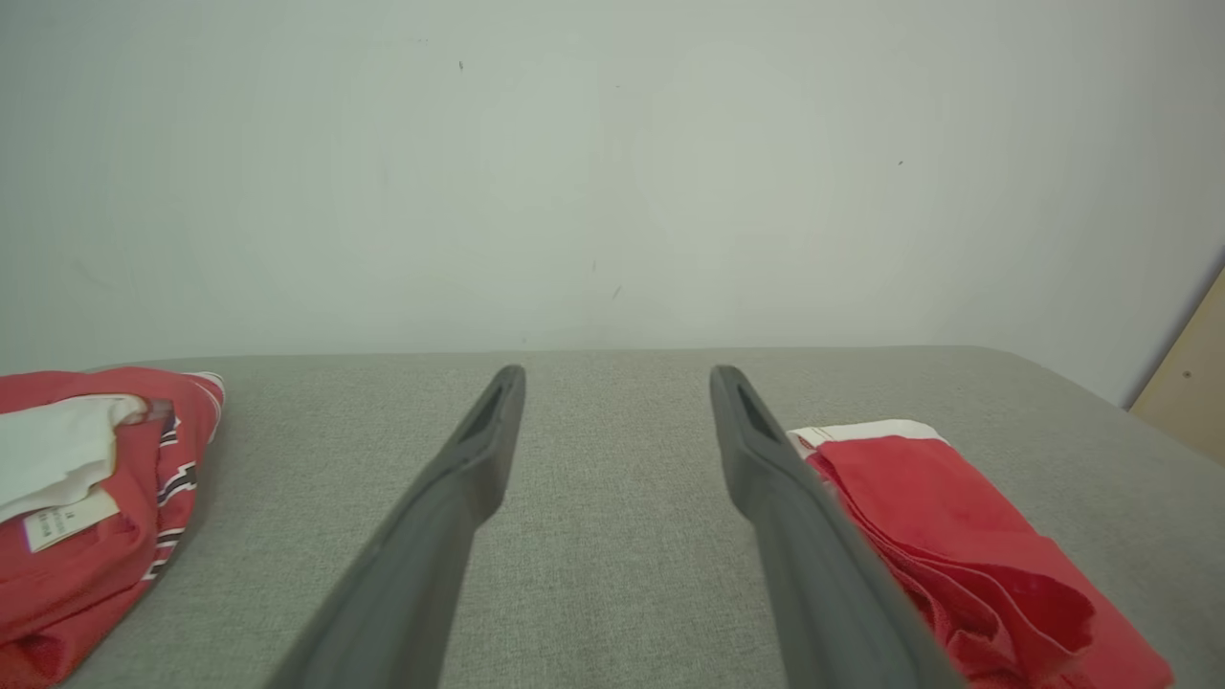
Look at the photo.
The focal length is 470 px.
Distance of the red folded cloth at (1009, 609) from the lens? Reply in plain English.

It's 168 mm away.

